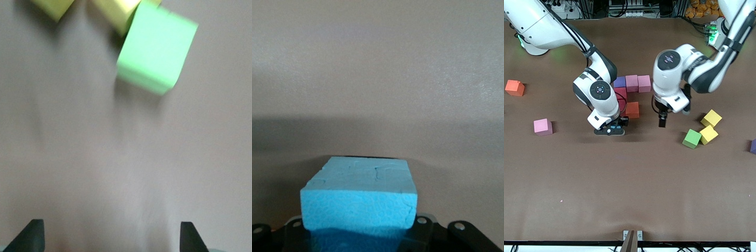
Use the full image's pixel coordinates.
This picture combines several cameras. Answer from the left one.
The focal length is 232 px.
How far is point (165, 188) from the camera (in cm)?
29.0
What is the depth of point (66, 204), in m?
0.28
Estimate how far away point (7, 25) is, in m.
0.26
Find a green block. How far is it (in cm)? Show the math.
Location: (157, 47)
Edges: (126, 37), (184, 59)
Size in pixels = √((184 − 126)² + (59 − 37)²) = 62 px
Actual size ≈ 5.9 cm
Depth = focal length × actual size / size in pixels = 232 × 5.9 / 62 = 22.1 cm
